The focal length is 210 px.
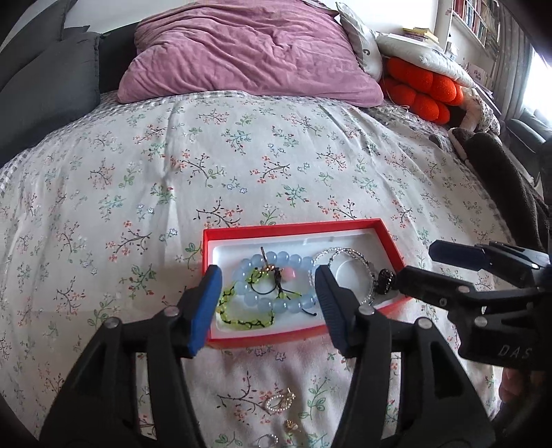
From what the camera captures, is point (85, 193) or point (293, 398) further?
point (85, 193)

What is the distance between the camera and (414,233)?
0.257m

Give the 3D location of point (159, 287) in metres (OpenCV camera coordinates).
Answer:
(-0.104, 0.069, 0.179)

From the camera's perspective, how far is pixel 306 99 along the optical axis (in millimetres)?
498

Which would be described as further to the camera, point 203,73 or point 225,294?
point 203,73

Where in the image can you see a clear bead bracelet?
[353,254]

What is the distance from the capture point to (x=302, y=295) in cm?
15.6

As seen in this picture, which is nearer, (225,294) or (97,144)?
(225,294)

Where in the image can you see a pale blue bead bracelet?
[276, 262]

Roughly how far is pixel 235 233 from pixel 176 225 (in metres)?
0.087

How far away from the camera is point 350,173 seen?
0.325 meters

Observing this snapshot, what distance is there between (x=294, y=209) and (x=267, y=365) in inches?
7.06

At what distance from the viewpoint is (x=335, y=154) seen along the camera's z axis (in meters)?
0.340

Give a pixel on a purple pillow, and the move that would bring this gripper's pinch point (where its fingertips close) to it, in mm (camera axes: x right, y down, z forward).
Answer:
[248, 48], offset (-48, -482, 301)

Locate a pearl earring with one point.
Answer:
(279, 403)

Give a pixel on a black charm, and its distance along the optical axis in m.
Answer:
(385, 281), 0.161 m

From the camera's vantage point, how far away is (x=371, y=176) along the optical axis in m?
0.324

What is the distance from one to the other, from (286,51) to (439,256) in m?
0.605

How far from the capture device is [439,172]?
0.357 metres

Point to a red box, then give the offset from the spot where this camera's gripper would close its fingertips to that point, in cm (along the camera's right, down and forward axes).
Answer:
(297, 226), offset (2.7, -2.7, 5.6)

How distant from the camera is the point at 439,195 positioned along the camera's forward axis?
0.329 m

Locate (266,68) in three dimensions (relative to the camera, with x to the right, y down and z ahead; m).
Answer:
(-0.001, -0.390, 0.457)

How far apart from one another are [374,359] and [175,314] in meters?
0.073
